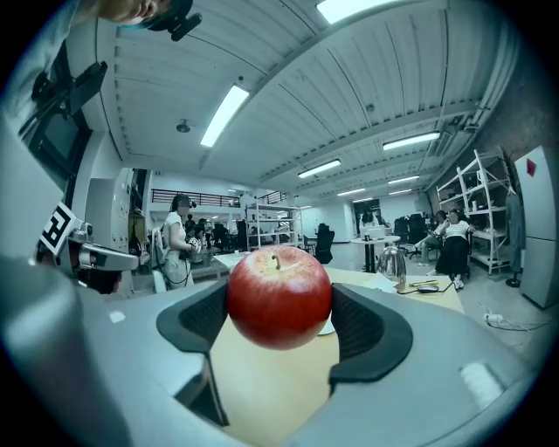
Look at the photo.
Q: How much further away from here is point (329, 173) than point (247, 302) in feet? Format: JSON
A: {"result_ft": 13.4}
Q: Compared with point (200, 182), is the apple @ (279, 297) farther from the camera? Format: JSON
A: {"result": false}
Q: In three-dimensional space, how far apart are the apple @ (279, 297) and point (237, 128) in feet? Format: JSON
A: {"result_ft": 8.5}
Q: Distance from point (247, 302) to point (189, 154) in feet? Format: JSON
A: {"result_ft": 11.2}
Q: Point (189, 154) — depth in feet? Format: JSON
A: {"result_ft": 7.9}
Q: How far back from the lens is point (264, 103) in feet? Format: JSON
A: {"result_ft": 4.9}
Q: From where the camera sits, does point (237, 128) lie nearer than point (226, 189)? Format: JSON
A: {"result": true}
